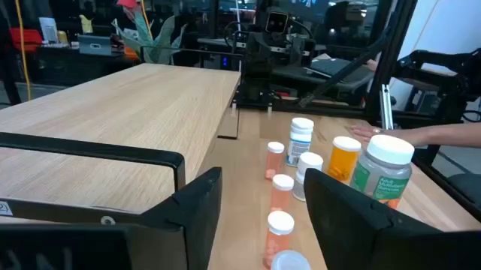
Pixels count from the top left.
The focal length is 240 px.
L/R of the bottles at (282, 199) w.r.t. gripper ... Right
up-down alignment to the bottles at (282, 199), tool frame ... Down 13 cm
end effector advance needed to reach the bottles at (282, 199) ... 17 cm
